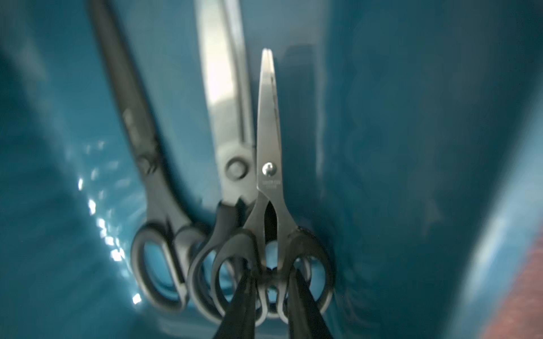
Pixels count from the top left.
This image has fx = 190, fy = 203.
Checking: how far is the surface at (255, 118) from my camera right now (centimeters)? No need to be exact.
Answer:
9 cm.
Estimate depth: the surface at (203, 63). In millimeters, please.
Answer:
78 mm.
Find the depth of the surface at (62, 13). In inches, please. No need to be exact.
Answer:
3 in.
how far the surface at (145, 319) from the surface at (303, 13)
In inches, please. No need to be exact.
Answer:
9 in.
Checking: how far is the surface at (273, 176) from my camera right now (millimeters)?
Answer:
86 mm.
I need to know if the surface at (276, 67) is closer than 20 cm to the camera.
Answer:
Yes.
